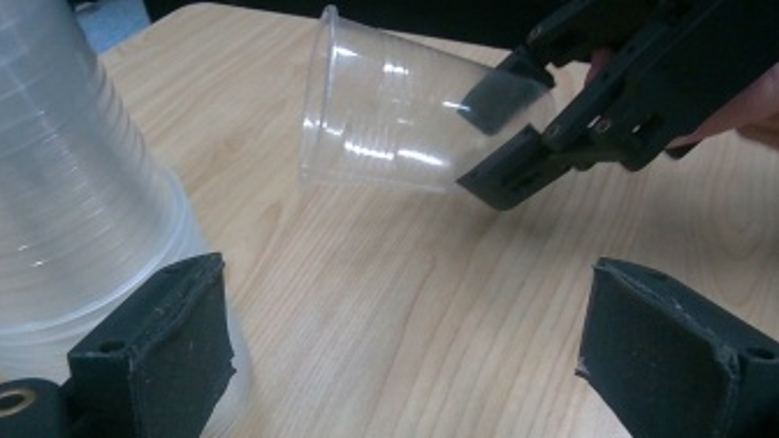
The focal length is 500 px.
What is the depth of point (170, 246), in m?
0.14
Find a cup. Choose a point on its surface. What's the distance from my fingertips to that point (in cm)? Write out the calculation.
Where the fingertips would meet: at (405, 301), depth: about 11.2 cm
Cup: at (402, 128), depth: about 19.1 cm
Ahead = object depth - fingertip depth = 19.1 - 11.2 = 7.9 cm
Right of the fingertips: about 0.6 cm
Down from the fingertips: about -6.1 cm
Distance = sqrt(ahead^2 + right^2 + down^2) = sqrt(7.9^2 + 0.6^2 + (-6.1)^2) = 10.0 cm
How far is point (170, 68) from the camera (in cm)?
39.9
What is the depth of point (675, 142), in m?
0.17
